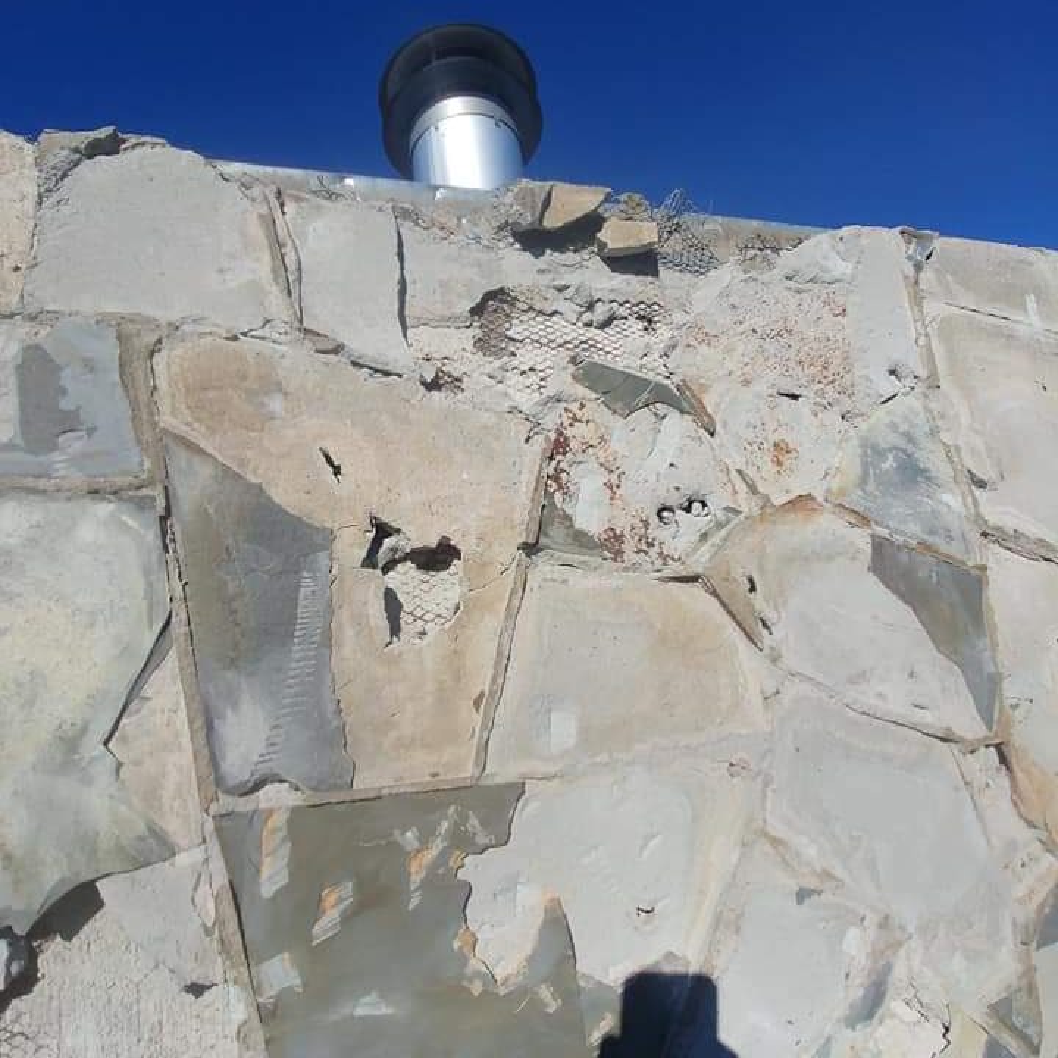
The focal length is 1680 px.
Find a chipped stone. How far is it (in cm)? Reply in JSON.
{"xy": [397, 936], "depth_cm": 142.4}
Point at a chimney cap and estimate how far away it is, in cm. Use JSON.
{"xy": [456, 77], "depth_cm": 254.9}
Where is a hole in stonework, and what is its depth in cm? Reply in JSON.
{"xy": [416, 582], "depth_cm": 151.9}
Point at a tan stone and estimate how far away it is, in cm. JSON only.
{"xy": [371, 490], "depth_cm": 150.0}
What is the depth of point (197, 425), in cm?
143.5
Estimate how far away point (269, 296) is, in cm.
151.3
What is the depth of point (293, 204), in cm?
156.3
